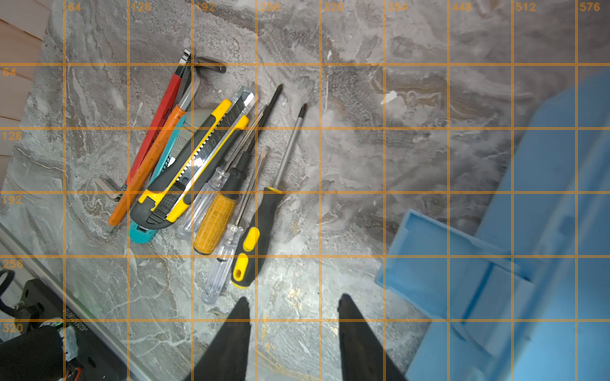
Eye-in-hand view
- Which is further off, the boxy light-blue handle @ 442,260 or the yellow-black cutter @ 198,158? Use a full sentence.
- Looking at the boxy light-blue handle @ 442,260 and the yellow-black cutter @ 198,158, the one further back is the yellow-black cutter.
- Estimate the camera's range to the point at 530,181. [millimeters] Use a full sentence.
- The distance between the lens and the point at 530,181 is 113 mm.
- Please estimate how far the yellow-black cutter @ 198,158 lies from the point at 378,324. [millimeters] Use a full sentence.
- In the real scene, the yellow-black cutter @ 198,158 and the point at 378,324 are separated by 203 mm, point to point.
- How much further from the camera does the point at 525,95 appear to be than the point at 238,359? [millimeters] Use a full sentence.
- The camera's distance to the point at 525,95 is greater than its distance to the point at 238,359 by 71 mm.
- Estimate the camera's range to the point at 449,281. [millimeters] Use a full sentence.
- The distance between the lens and the point at 449,281 is 120 mm.
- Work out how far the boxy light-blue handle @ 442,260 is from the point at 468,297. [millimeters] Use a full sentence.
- The distance from the boxy light-blue handle @ 442,260 to the point at 468,297 is 20 mm.
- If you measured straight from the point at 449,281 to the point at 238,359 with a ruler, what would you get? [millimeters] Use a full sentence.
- The distance from the point at 449,281 to the point at 238,359 is 117 mm.
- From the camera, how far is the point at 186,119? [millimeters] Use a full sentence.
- The camera sees the point at 186,119 at a depth of 201 mm.
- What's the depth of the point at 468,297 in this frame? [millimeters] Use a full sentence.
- Measured from the camera, the point at 468,297 is 108 mm away.
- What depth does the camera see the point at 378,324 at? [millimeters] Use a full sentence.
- From the lens, the point at 378,324 is about 166 mm away.
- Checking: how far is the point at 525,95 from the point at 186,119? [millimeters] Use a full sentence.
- From the point at 525,95 to the point at 186,119 it is 264 mm.
